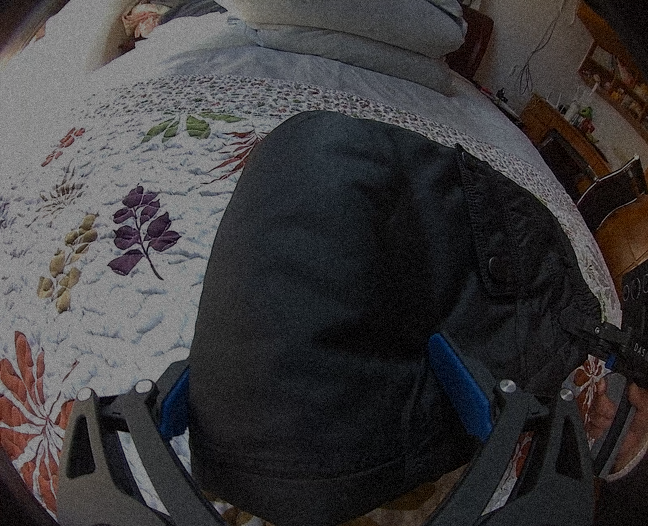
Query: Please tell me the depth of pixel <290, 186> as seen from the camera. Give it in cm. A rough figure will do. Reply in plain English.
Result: Roughly 11 cm from the viewpoint.
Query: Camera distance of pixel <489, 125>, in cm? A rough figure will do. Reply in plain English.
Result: Looks like 57 cm.
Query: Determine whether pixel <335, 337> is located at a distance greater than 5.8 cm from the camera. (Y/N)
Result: Y.
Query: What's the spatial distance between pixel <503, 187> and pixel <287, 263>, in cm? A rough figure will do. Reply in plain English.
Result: I'd say 19 cm.
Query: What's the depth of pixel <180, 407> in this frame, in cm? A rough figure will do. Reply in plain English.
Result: About 7 cm.
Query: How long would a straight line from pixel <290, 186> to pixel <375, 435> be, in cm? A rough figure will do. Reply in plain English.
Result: I'd say 11 cm.
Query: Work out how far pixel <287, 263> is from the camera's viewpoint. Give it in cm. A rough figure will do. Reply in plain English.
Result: I'd say 9 cm.
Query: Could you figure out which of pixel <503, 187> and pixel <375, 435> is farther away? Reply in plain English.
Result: Pixel <503, 187> sits farther back.
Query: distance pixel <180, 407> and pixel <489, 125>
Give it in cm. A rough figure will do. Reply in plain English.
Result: ~91 cm
